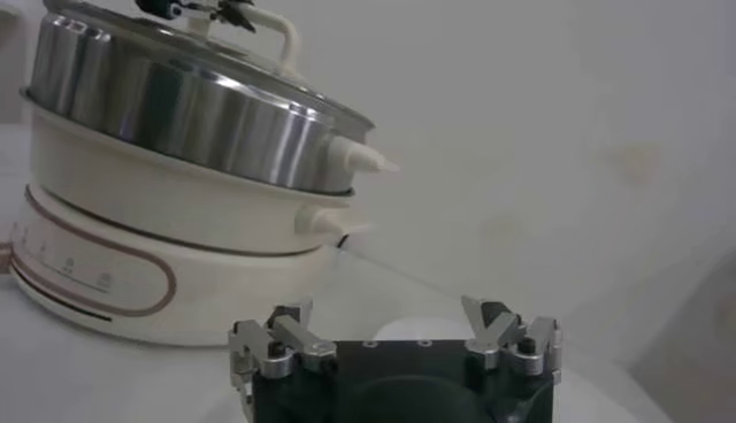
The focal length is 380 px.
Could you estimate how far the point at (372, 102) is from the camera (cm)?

65.4

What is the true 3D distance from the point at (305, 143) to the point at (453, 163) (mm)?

408

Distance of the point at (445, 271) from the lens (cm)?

67.6

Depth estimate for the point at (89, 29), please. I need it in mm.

239

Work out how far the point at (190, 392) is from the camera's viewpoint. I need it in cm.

26.0

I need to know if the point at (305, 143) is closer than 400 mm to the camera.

Yep.

